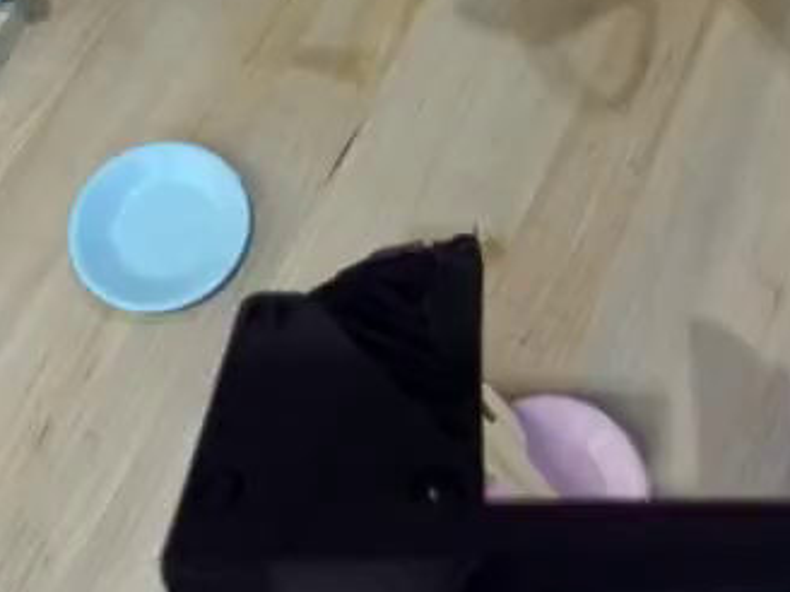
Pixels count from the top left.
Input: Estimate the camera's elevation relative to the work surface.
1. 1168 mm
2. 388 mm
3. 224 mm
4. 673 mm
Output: 2.
